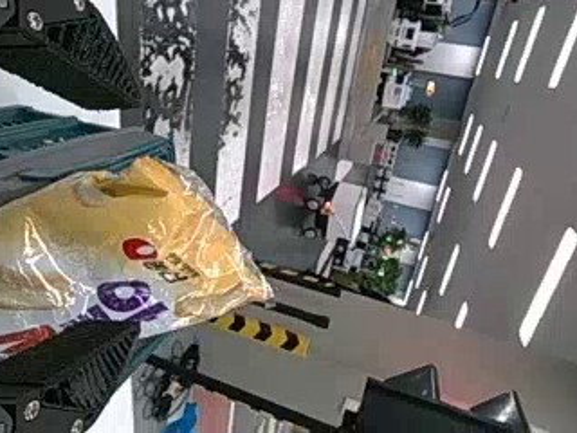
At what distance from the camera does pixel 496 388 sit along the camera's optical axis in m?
2.390

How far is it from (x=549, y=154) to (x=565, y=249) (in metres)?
1.613

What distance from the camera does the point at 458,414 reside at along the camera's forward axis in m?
1.588

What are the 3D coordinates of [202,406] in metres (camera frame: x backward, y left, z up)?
(-3.207, 0.707, -1.570)

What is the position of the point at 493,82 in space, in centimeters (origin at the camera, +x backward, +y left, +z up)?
(-968.8, -507.3, 334.2)

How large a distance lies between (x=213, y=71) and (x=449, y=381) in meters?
2.288

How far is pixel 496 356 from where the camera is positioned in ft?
8.783

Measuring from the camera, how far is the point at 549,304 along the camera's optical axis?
3.661 meters

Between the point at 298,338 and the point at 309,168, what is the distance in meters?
2.631

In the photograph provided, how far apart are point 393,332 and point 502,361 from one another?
72.3 centimetres

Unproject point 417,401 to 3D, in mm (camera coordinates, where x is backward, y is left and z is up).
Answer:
(-1625, -535, -768)

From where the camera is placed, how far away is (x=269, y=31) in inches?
103.30

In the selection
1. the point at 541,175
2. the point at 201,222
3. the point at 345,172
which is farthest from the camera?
the point at 345,172

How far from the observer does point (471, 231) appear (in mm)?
7683

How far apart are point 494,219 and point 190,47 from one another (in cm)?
592.7

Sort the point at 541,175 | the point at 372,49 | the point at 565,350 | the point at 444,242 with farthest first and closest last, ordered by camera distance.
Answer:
the point at 444,242, the point at 372,49, the point at 541,175, the point at 565,350

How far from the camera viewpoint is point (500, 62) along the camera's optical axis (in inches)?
366.59

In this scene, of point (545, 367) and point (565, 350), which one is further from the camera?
point (565, 350)

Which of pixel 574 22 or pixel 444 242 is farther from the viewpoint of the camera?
pixel 444 242

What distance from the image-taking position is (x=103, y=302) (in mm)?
210

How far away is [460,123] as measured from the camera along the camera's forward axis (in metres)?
13.046

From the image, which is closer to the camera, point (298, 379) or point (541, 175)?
point (298, 379)

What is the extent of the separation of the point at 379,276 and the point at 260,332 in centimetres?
810.5
